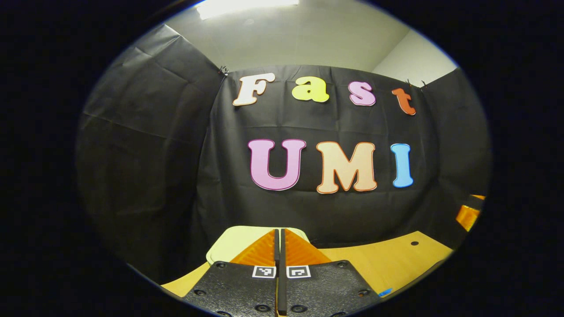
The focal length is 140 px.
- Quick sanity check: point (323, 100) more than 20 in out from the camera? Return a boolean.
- true
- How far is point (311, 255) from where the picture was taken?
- 3.4 in
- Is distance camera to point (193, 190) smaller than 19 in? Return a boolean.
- false
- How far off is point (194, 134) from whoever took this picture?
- 25.5 in
